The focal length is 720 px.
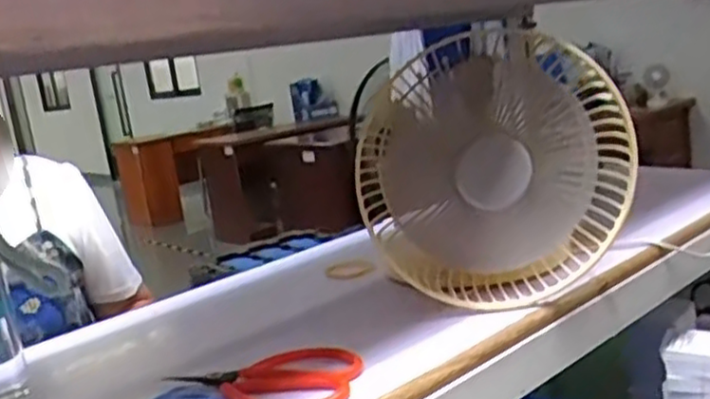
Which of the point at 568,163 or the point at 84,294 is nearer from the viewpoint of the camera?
the point at 568,163

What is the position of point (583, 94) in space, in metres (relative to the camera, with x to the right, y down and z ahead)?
(0.175, -0.080, 0.550)

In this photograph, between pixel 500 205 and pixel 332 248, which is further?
pixel 332 248

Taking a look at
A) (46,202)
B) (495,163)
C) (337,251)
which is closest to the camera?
(495,163)

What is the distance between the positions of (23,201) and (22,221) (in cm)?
2.8

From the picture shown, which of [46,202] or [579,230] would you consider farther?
[46,202]

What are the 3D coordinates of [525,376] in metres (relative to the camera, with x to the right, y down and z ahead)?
(0.122, 0.127, 0.513)

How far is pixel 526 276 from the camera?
558mm

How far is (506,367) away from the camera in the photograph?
19.67 inches

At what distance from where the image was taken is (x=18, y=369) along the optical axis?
464 mm

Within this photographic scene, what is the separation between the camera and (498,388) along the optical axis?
48.7 centimetres

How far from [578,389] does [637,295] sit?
0.30 metres

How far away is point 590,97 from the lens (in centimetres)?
53.6

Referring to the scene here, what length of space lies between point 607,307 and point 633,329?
0.22 m

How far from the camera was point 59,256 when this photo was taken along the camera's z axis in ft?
3.17

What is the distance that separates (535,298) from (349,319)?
0.693ft

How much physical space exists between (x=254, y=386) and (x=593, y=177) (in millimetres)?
291

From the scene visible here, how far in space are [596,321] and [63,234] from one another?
719 millimetres

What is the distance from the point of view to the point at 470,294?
55.5 cm

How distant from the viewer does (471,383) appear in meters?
0.47

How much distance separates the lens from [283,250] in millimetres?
1100

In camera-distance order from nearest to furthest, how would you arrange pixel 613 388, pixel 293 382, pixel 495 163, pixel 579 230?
pixel 293 382 < pixel 495 163 < pixel 579 230 < pixel 613 388

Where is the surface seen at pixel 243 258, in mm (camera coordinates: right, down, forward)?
(-161, 86, 1036)
